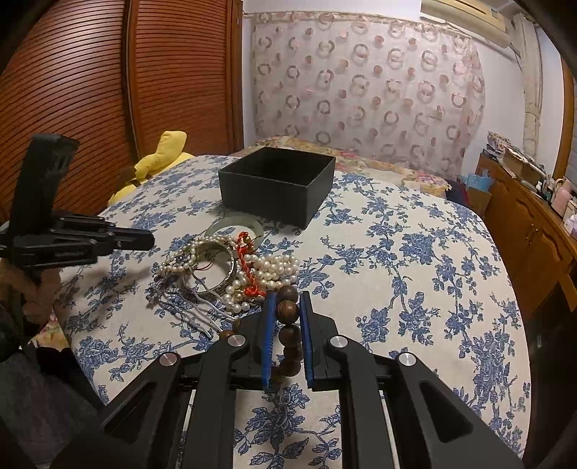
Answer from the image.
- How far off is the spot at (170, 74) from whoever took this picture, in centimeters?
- Approximately 71.6 centimeters.
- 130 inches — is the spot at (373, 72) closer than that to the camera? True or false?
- True.
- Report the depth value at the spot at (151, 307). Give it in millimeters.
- Approximately 179 millimeters.
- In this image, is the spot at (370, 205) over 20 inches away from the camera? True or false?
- False.
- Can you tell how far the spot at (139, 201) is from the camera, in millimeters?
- Approximately 342 millimeters.
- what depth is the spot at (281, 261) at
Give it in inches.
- Approximately 8.5 inches.
